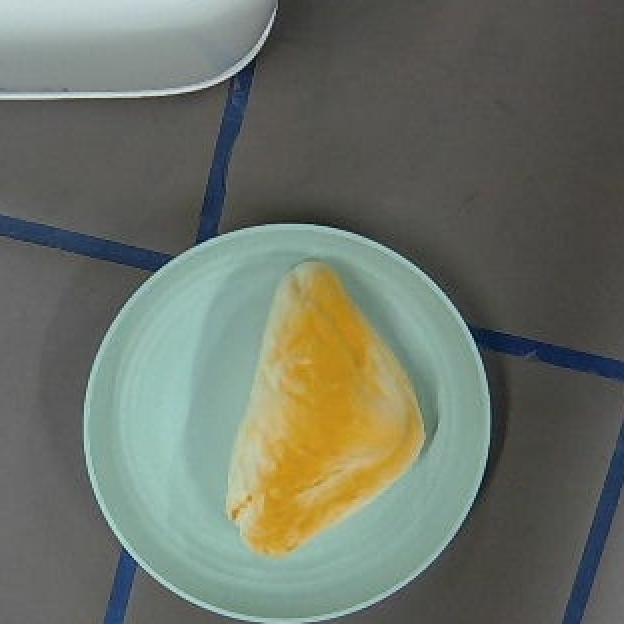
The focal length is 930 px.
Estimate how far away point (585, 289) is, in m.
0.472
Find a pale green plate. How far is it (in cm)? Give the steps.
Pixel: (173, 373)
Edge pixels: (85, 424), (489, 424)
Span in the image = 489 - 85 = 404 px
Real span: about 19.9 cm
Depth = focal length * real span / span in the image = 930 * 19.9 / 404 = 45.8 cm
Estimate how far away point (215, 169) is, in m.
0.460
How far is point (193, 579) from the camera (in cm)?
47.0
